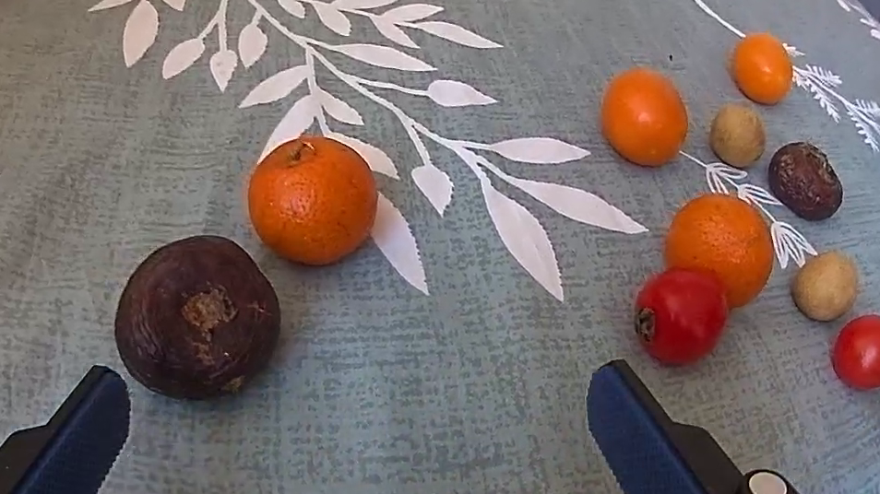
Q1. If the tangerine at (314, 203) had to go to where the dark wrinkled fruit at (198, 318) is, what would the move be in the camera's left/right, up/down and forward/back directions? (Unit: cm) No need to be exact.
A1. left 3; down 3; back 3

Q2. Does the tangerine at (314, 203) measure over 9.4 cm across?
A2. no

